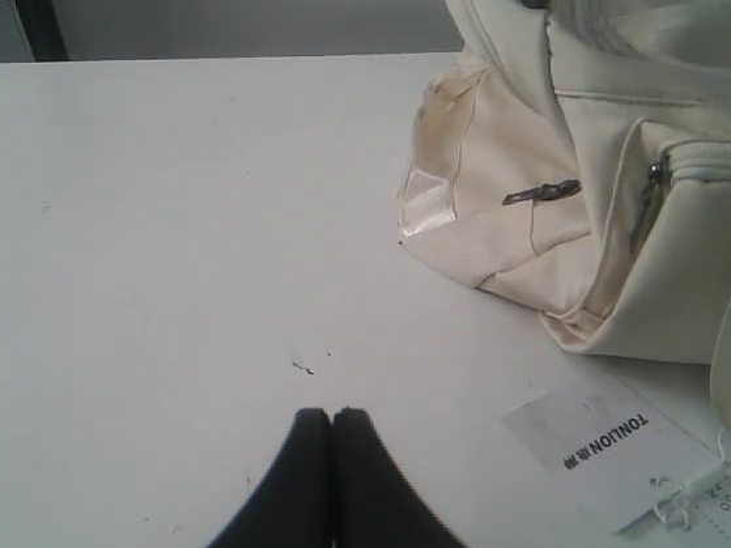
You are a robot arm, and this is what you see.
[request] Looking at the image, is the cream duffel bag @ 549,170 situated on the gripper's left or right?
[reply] right
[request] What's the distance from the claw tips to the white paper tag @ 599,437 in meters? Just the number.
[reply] 0.212
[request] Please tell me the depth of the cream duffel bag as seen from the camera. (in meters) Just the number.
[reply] 0.341
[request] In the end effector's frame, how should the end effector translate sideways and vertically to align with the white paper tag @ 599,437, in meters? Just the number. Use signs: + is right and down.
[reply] 0.122, 0.093
